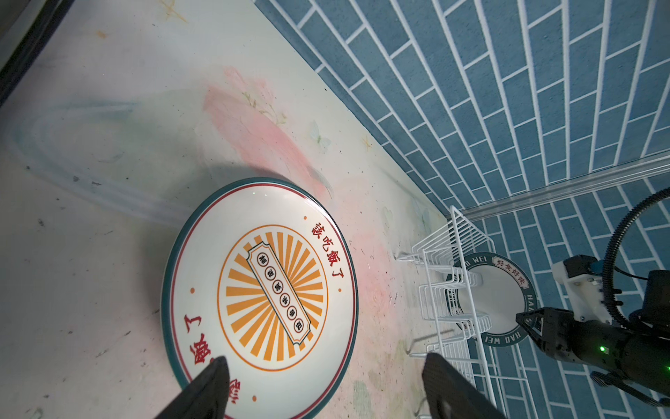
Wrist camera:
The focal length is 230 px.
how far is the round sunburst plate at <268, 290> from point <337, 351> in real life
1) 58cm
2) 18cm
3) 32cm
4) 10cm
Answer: 4
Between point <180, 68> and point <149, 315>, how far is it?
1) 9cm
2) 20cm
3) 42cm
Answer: 2
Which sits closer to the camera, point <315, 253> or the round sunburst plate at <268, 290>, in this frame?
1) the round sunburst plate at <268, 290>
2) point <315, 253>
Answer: 1
